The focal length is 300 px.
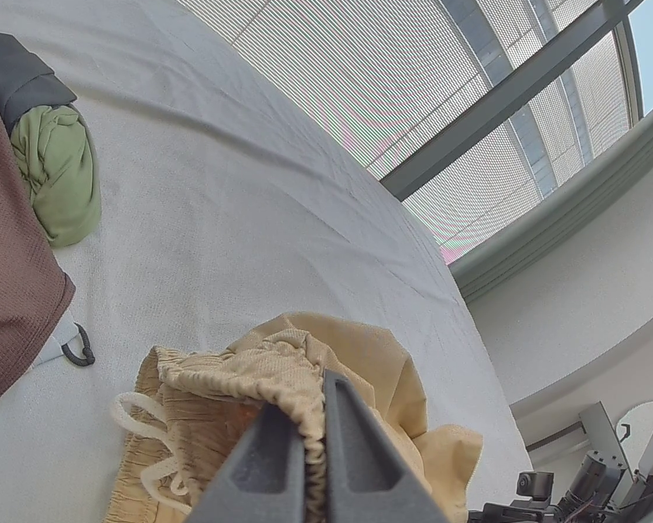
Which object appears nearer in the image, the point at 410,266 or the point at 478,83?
the point at 410,266

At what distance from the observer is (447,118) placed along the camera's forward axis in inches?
52.07

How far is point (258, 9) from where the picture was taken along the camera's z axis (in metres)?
0.86

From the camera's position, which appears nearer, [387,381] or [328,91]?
[387,381]

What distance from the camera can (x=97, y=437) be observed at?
0.514ft

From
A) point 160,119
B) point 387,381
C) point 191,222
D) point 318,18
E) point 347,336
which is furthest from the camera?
point 318,18

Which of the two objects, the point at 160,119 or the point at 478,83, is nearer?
the point at 160,119

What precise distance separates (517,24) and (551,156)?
0.78m

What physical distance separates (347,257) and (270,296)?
267 mm

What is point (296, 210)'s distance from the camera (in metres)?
0.55

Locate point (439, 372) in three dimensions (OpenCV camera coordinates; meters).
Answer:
(0.254, 0.253, 0.656)

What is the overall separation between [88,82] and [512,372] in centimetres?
226.9

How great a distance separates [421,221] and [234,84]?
125.1cm

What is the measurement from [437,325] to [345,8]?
3.796ft

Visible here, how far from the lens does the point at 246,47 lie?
96.8cm

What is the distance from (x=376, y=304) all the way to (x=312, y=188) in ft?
0.95

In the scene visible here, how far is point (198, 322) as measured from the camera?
10.84 inches

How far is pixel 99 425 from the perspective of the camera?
0.16 meters

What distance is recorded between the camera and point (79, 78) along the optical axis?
26.4cm

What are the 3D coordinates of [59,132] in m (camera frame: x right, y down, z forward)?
(-0.229, -0.103, 0.186)

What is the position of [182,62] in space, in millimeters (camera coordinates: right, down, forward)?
(-302, -410, 505)

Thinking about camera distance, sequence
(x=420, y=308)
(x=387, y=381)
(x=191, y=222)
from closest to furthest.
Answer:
1. (x=387, y=381)
2. (x=191, y=222)
3. (x=420, y=308)

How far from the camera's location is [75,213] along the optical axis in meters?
0.20
